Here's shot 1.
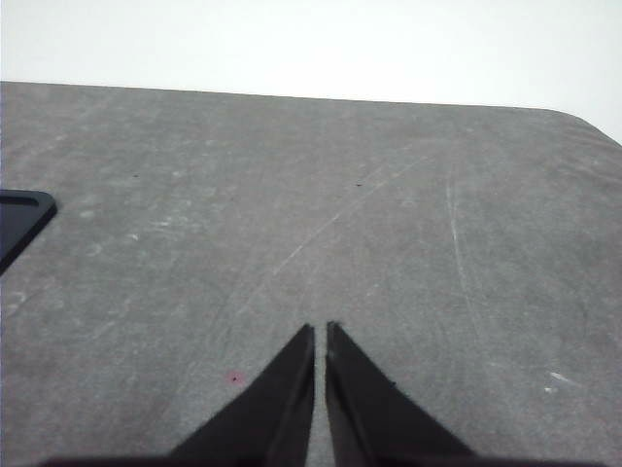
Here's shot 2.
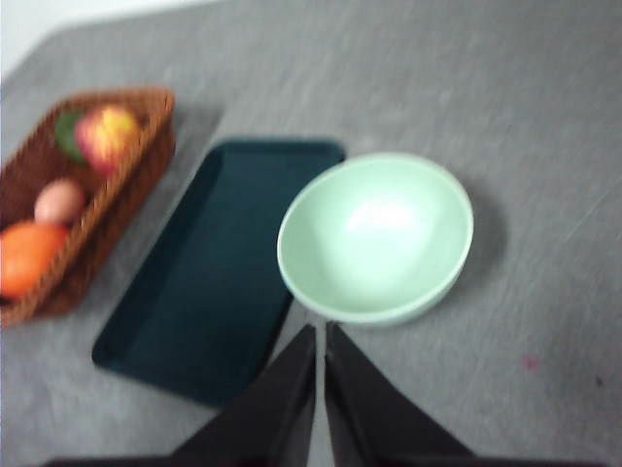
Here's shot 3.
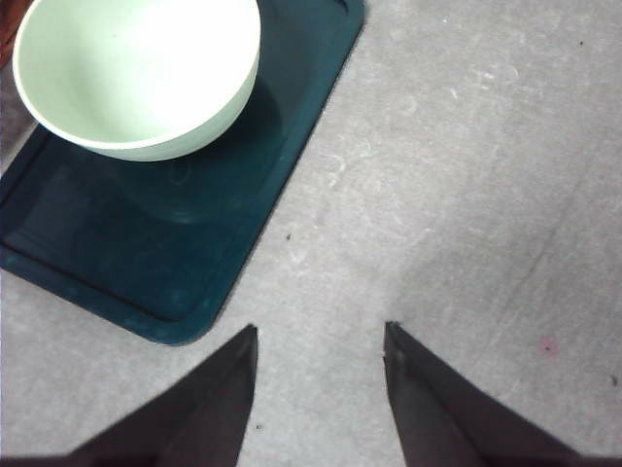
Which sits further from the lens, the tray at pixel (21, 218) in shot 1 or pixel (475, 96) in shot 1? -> pixel (475, 96) in shot 1
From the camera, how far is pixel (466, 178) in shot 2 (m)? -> 0.372 m
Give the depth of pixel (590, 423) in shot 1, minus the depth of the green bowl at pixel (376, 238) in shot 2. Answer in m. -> -0.125 m
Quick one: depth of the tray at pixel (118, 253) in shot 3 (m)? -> 0.264 m
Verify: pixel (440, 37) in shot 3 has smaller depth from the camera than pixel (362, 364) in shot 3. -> no
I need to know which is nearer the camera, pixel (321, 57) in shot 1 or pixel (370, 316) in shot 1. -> pixel (370, 316) in shot 1
